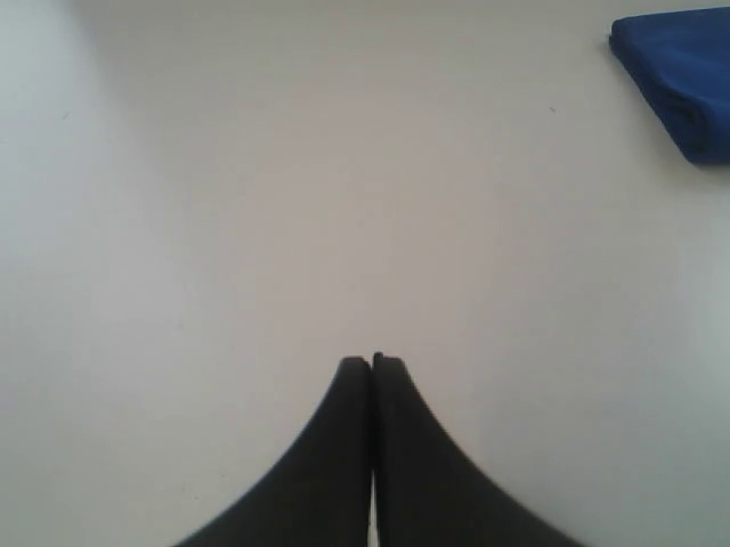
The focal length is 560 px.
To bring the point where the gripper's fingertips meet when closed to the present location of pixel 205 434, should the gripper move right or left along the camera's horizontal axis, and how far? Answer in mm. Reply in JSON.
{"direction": "left", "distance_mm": 68}

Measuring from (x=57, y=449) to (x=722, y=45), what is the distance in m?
0.474

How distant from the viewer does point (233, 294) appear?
0.292 meters

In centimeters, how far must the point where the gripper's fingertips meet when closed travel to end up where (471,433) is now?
12.5

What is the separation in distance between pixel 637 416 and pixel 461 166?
0.586 feet

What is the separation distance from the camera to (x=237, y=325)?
277 millimetres

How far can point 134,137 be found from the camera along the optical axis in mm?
408

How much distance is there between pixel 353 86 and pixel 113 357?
0.881ft

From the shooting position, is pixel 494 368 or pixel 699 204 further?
pixel 699 204

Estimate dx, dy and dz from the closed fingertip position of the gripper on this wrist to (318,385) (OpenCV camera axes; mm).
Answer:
(-21, 29, 130)

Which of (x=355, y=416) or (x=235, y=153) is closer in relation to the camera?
(x=355, y=416)

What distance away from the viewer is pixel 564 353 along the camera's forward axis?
0.828 ft

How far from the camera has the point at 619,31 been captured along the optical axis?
42.7 centimetres

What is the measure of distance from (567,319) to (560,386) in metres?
0.037

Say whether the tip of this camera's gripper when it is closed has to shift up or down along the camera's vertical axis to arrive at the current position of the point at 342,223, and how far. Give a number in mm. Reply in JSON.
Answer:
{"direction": "up", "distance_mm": 46}

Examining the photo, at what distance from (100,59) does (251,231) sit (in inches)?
11.56

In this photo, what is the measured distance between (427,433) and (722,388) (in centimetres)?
20.8

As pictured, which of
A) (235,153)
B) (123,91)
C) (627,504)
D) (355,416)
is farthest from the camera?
(123,91)

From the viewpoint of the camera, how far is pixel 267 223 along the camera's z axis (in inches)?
12.95

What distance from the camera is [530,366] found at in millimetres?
249

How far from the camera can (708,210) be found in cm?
31.0

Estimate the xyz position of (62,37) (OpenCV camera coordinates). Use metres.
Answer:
(-0.291, -0.204, 0.548)

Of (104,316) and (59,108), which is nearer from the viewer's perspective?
(104,316)

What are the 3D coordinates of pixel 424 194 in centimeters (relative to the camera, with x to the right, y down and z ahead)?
(3.7, -3.2, 33.7)

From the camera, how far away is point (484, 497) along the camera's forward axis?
68mm

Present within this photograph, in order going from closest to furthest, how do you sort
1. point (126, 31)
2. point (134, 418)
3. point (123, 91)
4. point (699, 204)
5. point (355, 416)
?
1. point (355, 416)
2. point (134, 418)
3. point (699, 204)
4. point (123, 91)
5. point (126, 31)

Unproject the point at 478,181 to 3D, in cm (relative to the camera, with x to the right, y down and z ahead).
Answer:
(7.0, -4.1, 34.2)
